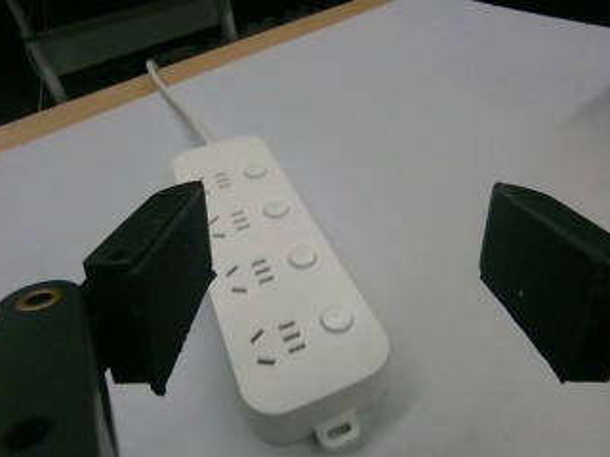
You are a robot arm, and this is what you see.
Input: The spot at pixel column 603, row 219 is how far from the camera? Reply in plain English.
Output: 10.4 inches or so.
Input: Which is nearer in depth, the spot at pixel column 20, row 122 or the strip near column 283, row 286? Reply in plain English.
Output: The closer one is the strip near column 283, row 286.
Input: I want to know how far the spot at pixel column 561, row 40 is from the camera. Reply in plain English.
Output: I'd say 18.9 inches.
